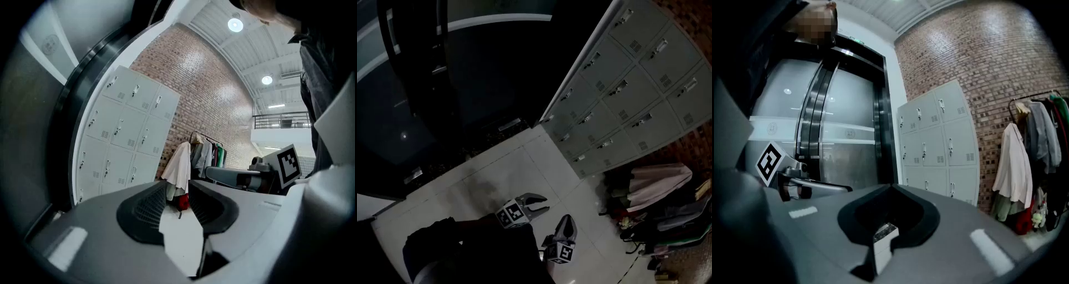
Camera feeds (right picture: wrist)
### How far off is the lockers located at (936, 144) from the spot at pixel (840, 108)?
Roughly 120.8 centimeters

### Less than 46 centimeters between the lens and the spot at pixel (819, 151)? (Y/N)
N

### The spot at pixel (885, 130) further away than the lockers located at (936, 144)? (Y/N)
Y

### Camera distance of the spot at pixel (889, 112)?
Roughly 117.6 centimeters

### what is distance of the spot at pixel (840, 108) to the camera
Roughly 91.8 centimeters

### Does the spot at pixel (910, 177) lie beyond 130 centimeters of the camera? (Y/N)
N

